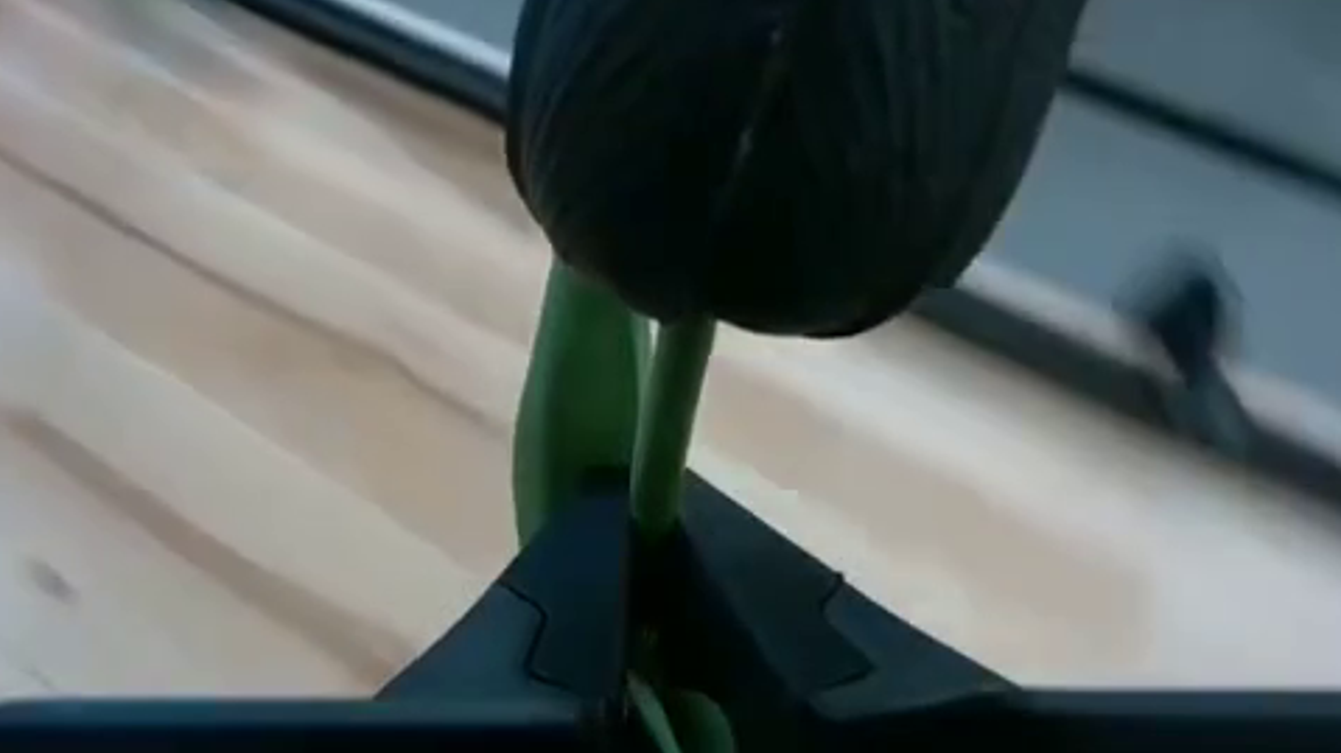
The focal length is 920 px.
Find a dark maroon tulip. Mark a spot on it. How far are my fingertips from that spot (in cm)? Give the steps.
Where the fingertips would meet: pixel (655, 517), depth: about 10.9 cm
Dark maroon tulip: pixel (796, 90), depth: about 7.4 cm
Ahead = object depth - fingertip depth = 7.4 - 10.9 = -3.5 cm
Right of the fingertips: about 0.8 cm
Down from the fingertips: about -4.0 cm
Straight-line distance = sqrt(ahead^2 + right^2 + down^2) = sqrt((-3.5)^2 + 0.8^2 + (-4.0)^2) = 5.4 cm
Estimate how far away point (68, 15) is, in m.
0.499
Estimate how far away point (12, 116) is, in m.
0.468
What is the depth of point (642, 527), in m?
0.092
